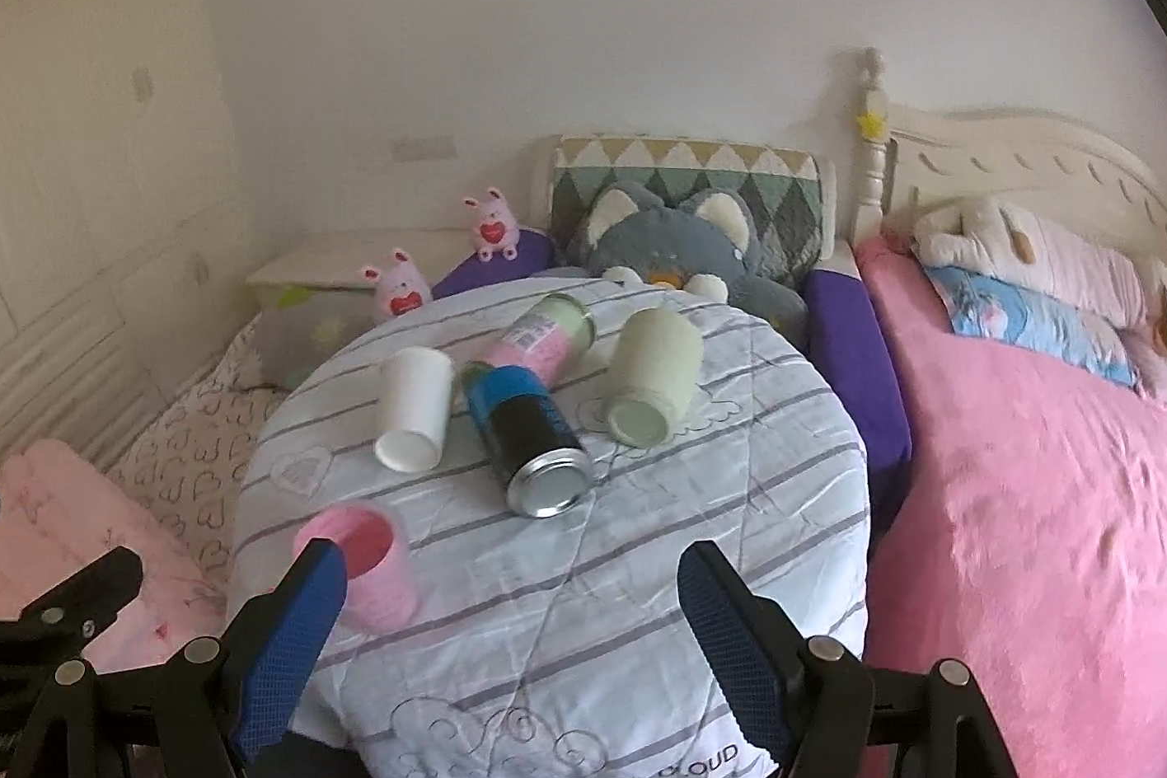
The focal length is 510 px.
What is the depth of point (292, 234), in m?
1.990
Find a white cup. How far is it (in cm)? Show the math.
Pixel: (416, 376)
Edge pixels: (409, 472), (419, 347)
Apparent size = √((419 − 409)² + (472 − 347)²) = 125 px
Real size ≈ 10.5 cm
Distance from the camera = focal length × real size / apparent size = 510 × 10.5 / 125 = 42.8 cm
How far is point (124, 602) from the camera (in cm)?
12.1
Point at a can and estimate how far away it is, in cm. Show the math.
Pixel: (544, 469)
Edge pixels: (488, 456), (567, 424)
Apparent size = √((567 − 488)² + (456 − 424)²) = 85 px
Real size ≈ 6.0 cm
Distance from the camera = focal length × real size / apparent size = 510 × 6.0 / 85 = 36.0 cm
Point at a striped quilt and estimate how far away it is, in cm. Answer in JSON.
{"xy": [549, 692], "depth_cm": 25.5}
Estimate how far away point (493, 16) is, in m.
1.118
